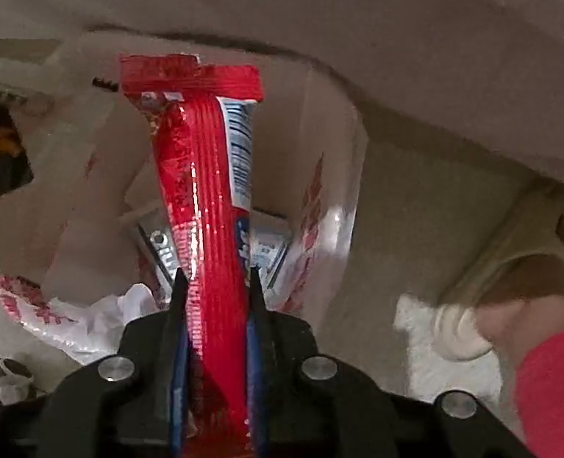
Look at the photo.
- Tell me how far into the scene the bag seen at (320,215) sits, measured from the camera.
- 30.9 cm
- how far is it the red snack wrapper seen at (207,201) to the bag seen at (320,215)
- 21.4 cm
- At what distance from the camera does the red snack wrapper seen at (207,201) appear?
- 10.0 cm
